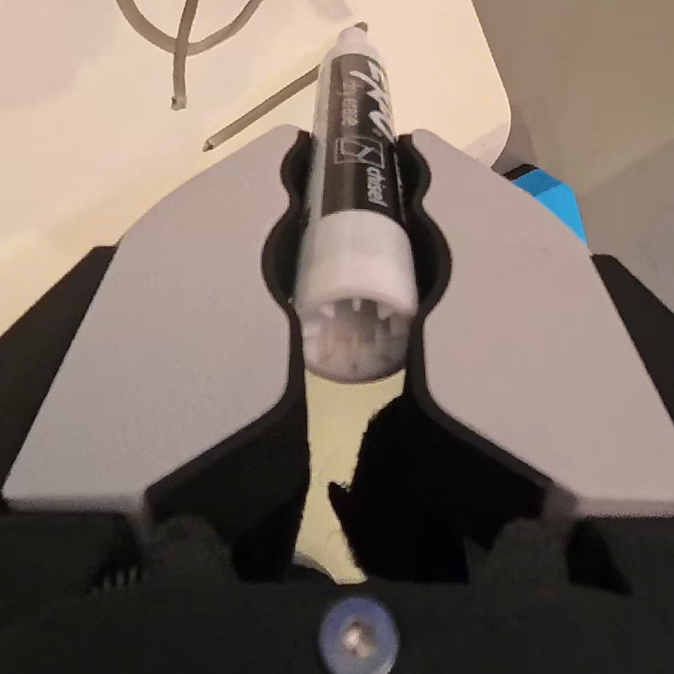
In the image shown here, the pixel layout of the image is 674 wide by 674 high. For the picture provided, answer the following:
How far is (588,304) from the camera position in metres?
0.086

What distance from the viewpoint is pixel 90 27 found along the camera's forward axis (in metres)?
0.158

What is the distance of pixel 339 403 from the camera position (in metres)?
0.247

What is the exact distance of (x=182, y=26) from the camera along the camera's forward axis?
0.538 feet

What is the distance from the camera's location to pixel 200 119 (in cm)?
17.9

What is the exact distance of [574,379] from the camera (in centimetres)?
7.8

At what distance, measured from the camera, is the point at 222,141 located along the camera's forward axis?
0.184 metres
